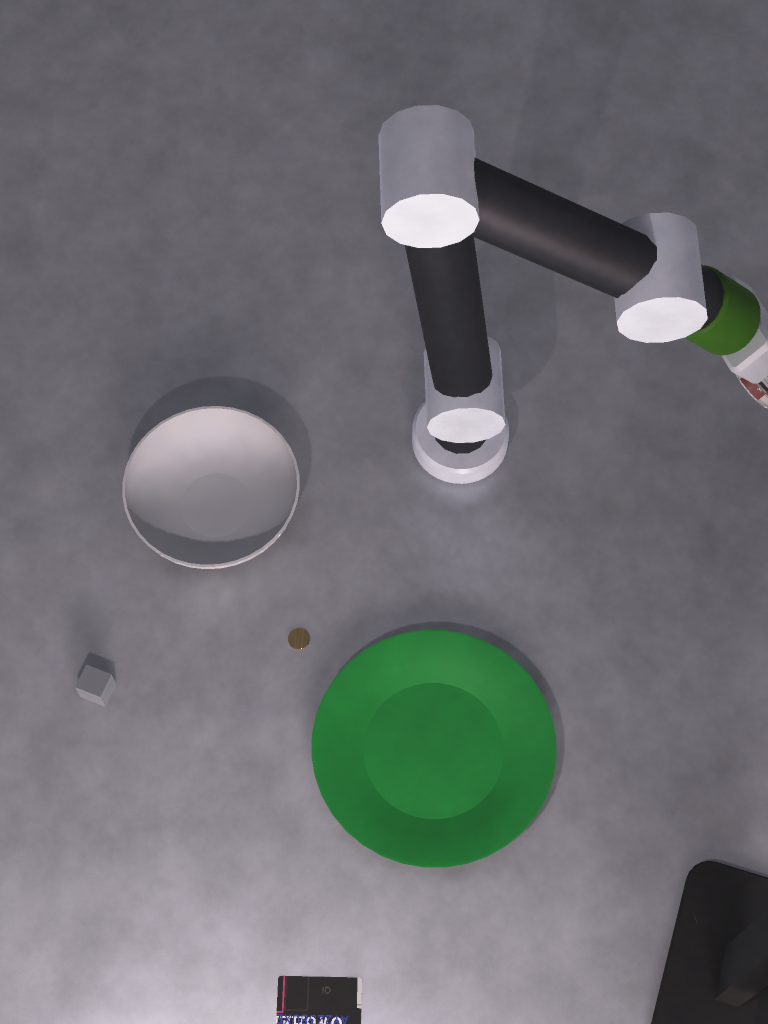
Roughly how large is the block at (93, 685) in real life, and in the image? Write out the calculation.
Physical span ~ 3.8 cm
Opposite edges: (79, 679), (111, 692)
Apparent span = sqrt((111 - 79)**2 + (692 - 679)**2) = 35 px
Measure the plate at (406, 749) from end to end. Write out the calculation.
Physical span ~ 26.0 cm
Opposite edges: (312, 749), (555, 749)
Apparent span = 555 - 312 = 243 px
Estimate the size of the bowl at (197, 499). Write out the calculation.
Physical span ~ 19.5 cm
Opposite edges: (150, 547), (271, 426)
Apparent span = sqrt((271 - 150)**2 + (547 - 426)**2) = 171 px
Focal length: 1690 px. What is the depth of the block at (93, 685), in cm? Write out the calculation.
Distance = focal length * physical span / apparent span = 1690 * 3.8 / 35 = 183.5 cm
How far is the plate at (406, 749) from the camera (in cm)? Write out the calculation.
Distance = focal length * physical span / apparent span = 1690 * 26.0 / 243 = 180.8 cm
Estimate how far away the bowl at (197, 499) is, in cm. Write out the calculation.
Distance = focal length * physical span / apparent span = 1690 * 19.5 / 171 = 192.7 cm
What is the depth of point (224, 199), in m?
2.11
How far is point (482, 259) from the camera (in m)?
2.08
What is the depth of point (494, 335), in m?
2.03
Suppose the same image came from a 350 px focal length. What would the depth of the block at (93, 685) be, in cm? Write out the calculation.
Distance = focal length * physical span / apparent span = 350 * 3.8 / 35 = 38.0 cm
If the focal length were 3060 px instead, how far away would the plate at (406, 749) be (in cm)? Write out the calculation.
Distance = focal length * physical span / apparent span = 3060 * 26.0 / 243 = 327.4 cm
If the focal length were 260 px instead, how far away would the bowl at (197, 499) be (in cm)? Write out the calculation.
Distance = focal length * physical span / apparent span = 260 * 19.5 / 171 = 29.6 cm
